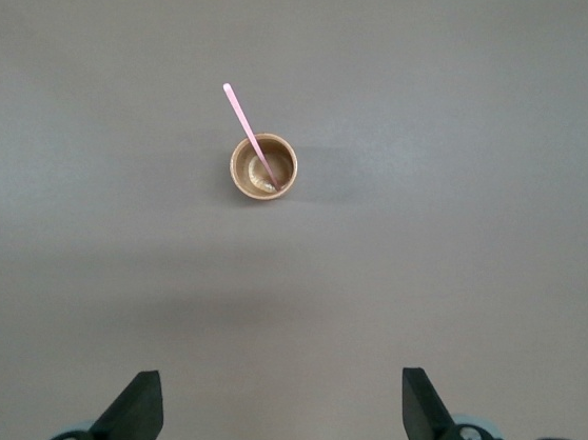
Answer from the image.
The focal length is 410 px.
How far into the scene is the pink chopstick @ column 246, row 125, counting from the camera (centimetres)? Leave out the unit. 46.6
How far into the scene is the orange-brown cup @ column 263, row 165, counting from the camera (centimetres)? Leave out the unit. 54.7
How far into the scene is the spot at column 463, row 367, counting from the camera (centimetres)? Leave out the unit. 63.1
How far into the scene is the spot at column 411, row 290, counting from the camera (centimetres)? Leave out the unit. 62.5
